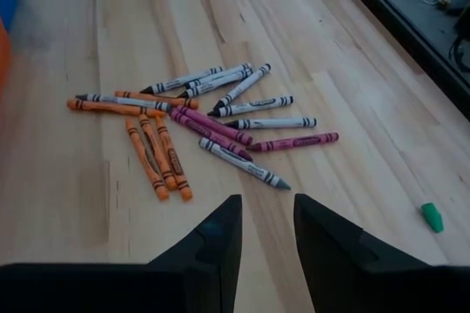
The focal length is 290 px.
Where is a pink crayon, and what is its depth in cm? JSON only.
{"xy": [325, 138], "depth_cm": 27.5}
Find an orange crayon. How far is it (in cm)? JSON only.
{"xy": [162, 192], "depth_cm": 22.7}
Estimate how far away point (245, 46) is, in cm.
34.9
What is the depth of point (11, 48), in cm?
30.6
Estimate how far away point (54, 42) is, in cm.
31.9
